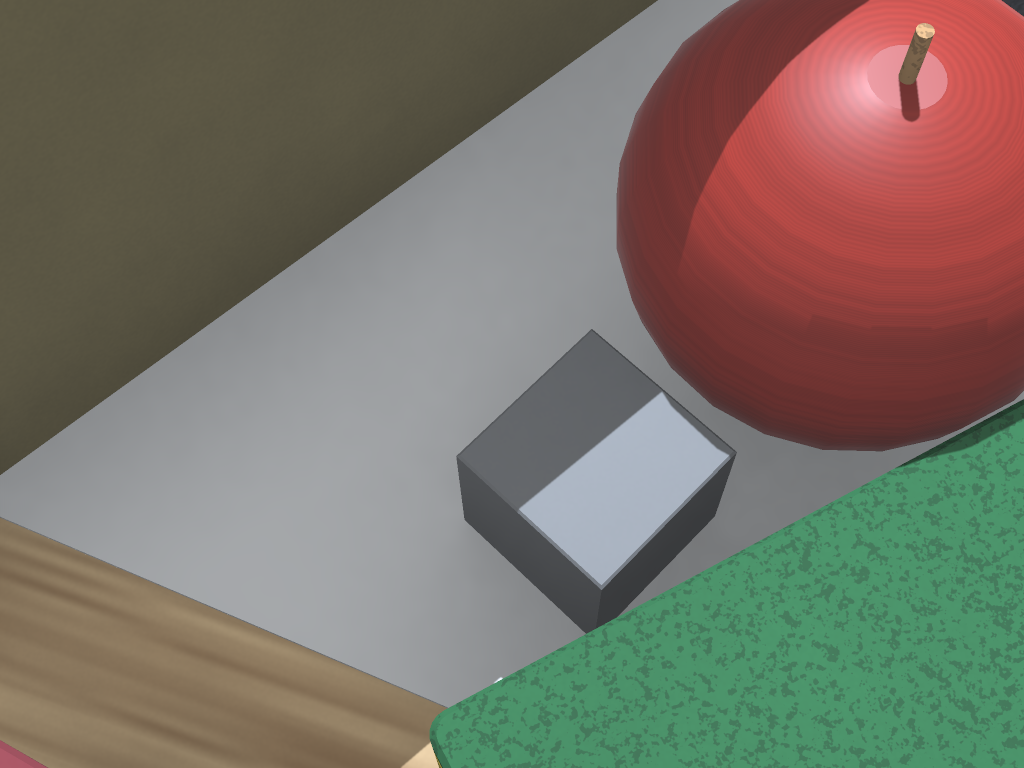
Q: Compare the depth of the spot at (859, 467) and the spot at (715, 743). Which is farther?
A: The spot at (859, 467).
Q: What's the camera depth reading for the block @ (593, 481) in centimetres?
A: 22.1 cm.
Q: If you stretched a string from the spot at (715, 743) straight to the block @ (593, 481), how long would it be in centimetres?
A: 4.4 cm.
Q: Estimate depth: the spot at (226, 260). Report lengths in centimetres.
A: 25.6 cm.
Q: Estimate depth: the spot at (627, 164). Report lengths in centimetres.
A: 22.8 cm.
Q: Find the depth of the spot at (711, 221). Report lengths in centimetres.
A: 20.7 cm.
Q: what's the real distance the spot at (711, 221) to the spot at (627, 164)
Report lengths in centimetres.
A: 2.6 cm.
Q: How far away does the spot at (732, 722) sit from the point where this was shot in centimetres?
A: 19.9 cm.
